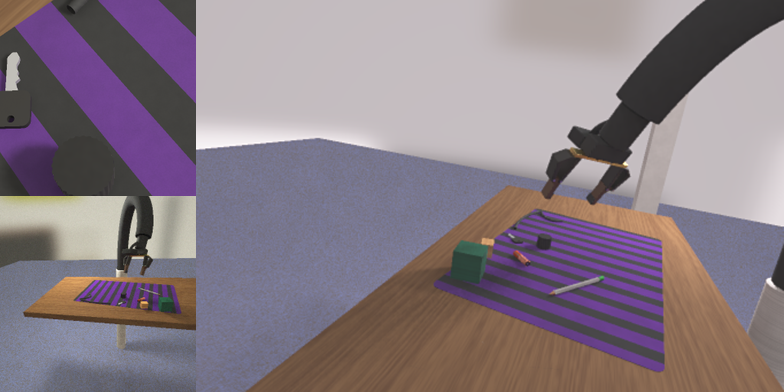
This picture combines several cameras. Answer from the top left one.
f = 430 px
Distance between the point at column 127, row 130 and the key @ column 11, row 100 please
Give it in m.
0.062 metres

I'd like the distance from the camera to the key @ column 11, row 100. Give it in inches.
8.8 inches

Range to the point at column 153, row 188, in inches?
8.2 inches

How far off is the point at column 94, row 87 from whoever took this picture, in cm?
22.9 centimetres

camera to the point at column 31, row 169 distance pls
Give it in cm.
21.3 centimetres

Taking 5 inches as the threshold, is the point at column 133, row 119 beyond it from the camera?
yep

